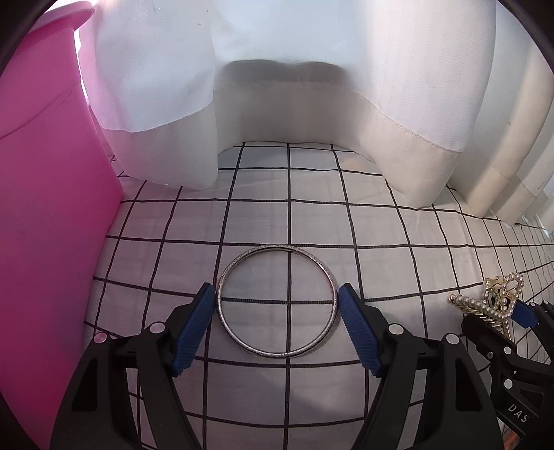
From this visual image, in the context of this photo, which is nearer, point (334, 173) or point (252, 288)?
point (252, 288)

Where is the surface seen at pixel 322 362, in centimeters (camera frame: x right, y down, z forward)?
(2.7, 7.6, 10.4)

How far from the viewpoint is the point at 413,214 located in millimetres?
162

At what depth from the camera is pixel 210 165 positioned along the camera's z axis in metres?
0.17

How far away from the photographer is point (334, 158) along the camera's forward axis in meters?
0.20

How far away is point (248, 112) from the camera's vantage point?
0.19 metres

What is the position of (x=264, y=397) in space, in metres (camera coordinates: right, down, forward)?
(-0.007, 0.094, 0.093)

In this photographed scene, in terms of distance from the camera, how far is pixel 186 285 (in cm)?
12.9

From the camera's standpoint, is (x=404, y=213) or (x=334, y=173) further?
(x=334, y=173)

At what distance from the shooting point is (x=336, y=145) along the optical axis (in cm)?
21.2

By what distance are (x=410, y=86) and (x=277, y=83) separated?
118 millimetres

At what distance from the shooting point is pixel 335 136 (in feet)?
0.67

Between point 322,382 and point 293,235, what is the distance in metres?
0.10

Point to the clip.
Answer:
[492, 305]

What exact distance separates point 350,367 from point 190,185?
0.598 feet

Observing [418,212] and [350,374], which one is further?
[418,212]

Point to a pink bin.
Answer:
(42, 208)

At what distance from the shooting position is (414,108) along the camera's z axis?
105 mm

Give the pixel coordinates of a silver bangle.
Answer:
(277, 300)

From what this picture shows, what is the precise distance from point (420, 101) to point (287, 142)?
144 millimetres
